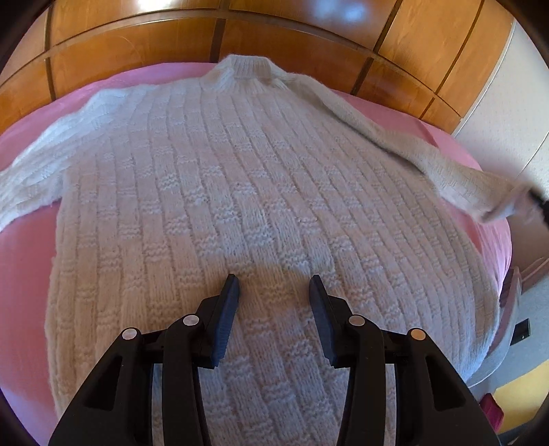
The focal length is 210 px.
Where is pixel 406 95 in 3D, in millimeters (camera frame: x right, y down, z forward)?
(452, -453, 517)

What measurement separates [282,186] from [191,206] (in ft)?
0.219

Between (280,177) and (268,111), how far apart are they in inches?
4.29

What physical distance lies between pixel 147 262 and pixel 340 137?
0.221 meters

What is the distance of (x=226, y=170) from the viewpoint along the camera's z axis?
154 millimetres

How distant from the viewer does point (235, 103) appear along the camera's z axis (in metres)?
0.213

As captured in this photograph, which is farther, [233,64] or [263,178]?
[233,64]

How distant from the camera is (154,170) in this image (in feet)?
0.466

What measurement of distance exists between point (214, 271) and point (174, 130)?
0.472 ft

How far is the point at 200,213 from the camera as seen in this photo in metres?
0.131

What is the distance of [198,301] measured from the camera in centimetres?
10.3

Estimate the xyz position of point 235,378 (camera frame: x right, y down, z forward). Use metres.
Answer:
(-0.019, 0.074, 0.085)

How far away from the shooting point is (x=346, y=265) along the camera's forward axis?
0.433 feet

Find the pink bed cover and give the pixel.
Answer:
(27,260)

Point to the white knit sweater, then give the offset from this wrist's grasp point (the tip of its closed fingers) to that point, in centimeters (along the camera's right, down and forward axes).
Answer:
(240, 191), offset (-2.4, -6.0, 1.4)

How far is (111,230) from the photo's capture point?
0.111 meters

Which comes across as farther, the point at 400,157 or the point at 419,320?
the point at 400,157

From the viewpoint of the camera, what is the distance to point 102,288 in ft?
0.305

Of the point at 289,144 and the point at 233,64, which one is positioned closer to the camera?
the point at 289,144
